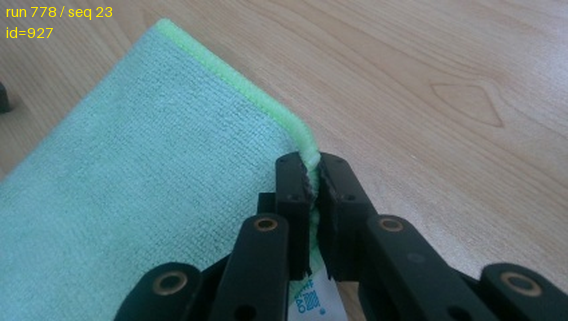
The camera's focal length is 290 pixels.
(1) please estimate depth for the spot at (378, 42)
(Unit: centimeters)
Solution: 13.6cm
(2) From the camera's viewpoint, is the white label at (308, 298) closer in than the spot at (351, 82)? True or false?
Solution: True
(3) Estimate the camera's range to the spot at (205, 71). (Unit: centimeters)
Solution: 10.8cm
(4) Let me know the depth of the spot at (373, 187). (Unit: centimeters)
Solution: 11.1cm
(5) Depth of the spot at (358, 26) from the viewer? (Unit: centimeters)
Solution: 14.1cm
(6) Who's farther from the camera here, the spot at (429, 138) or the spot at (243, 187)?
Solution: The spot at (429, 138)
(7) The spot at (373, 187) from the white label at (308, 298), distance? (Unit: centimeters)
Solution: 5.0cm
